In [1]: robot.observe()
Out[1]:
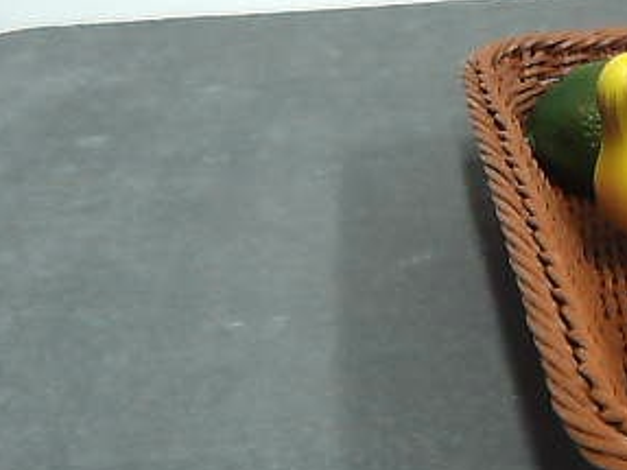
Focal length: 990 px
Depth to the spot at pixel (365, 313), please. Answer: 375 mm
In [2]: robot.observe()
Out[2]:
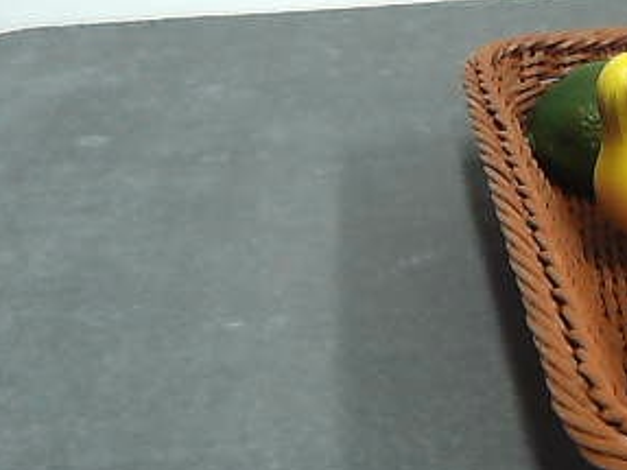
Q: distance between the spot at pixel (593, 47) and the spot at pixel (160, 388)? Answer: 238 mm
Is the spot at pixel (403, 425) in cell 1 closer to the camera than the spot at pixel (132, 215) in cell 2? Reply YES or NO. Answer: YES
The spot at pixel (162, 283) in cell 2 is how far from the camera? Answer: 409 mm
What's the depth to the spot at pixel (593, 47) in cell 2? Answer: 433 mm
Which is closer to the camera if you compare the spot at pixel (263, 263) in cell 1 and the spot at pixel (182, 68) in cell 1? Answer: the spot at pixel (263, 263) in cell 1
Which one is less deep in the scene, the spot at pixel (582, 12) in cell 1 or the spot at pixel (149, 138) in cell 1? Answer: the spot at pixel (149, 138) in cell 1
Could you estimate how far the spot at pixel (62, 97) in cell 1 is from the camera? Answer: 611 mm
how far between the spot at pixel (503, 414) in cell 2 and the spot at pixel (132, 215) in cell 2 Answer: 218 mm
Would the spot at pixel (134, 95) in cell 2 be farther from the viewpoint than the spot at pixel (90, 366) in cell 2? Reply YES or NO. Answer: YES
